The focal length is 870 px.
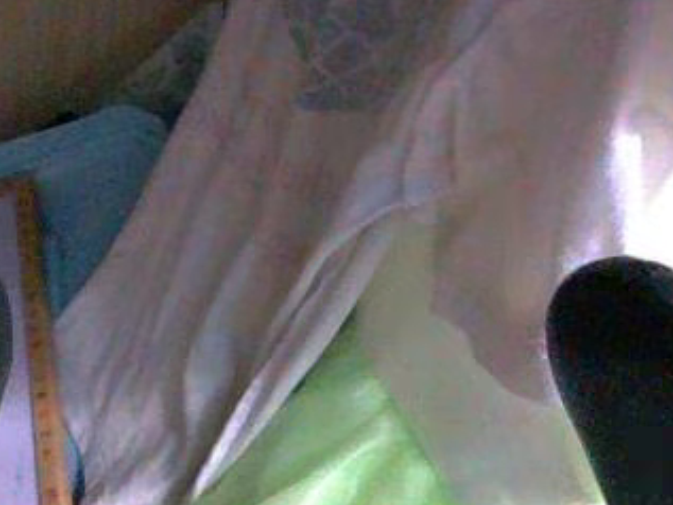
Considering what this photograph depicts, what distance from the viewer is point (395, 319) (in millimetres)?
330

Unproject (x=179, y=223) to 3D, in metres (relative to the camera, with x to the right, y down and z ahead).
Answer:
(-0.079, -0.014, 0.430)

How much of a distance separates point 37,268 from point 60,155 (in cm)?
8.7

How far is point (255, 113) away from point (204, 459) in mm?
161

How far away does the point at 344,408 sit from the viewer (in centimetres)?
34.7

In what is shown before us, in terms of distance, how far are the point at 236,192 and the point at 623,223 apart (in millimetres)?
205

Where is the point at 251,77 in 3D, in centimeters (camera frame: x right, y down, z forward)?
(-3.8, -7.7, 38.0)

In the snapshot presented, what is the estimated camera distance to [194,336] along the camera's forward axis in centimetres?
43.0

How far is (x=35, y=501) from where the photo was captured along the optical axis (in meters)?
0.428

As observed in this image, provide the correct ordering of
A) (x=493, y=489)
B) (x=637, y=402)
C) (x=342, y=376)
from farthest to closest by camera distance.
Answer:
(x=342, y=376)
(x=493, y=489)
(x=637, y=402)

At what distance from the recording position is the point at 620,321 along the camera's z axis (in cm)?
9.4

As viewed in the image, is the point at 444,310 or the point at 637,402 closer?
the point at 637,402

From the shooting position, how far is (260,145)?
378 mm

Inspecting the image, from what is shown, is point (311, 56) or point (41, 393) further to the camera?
point (41, 393)

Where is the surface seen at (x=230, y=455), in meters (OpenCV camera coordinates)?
(-0.047, 0.089, 0.377)

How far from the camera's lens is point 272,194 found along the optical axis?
0.370 meters

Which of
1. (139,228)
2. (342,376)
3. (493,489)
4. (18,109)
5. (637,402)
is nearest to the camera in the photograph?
(637,402)

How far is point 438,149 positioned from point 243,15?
0.478ft

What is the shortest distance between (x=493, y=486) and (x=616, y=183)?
0.122 meters

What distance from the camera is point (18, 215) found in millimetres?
538

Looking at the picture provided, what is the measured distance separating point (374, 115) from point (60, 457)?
255 millimetres

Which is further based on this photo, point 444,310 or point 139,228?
point 139,228

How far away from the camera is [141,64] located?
1.878 ft
